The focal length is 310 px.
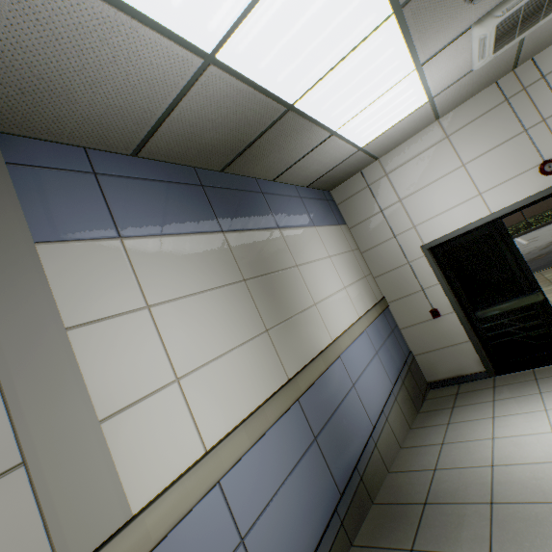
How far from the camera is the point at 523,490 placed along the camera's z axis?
2344mm

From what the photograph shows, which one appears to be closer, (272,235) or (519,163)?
(272,235)

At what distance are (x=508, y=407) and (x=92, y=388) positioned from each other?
4.31 meters

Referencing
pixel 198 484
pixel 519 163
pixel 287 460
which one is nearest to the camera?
pixel 198 484

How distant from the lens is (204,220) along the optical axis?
2.76 m

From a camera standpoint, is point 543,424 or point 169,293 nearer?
point 169,293

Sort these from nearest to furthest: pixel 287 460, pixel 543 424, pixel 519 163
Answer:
pixel 287 460 < pixel 543 424 < pixel 519 163

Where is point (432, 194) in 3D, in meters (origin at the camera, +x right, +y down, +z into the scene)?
(2.47, -1.30, 4.83)

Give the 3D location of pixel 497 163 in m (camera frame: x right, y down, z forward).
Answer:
(3.16, -1.61, 4.33)

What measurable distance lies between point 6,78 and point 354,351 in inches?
151

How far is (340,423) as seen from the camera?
3.05 m

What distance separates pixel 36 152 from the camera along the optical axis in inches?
73.2

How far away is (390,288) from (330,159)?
2.52 meters

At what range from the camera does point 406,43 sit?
2.56 m

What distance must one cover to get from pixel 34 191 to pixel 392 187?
15.9ft

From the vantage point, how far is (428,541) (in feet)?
7.32

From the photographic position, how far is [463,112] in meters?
4.43

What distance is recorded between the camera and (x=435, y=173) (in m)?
4.76

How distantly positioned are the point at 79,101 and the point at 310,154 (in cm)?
262

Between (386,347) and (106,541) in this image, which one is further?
(386,347)

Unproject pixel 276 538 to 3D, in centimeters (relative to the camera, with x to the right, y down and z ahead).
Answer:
(0, 168, 204)

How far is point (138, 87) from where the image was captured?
183 centimetres

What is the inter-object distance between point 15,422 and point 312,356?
2.36 m
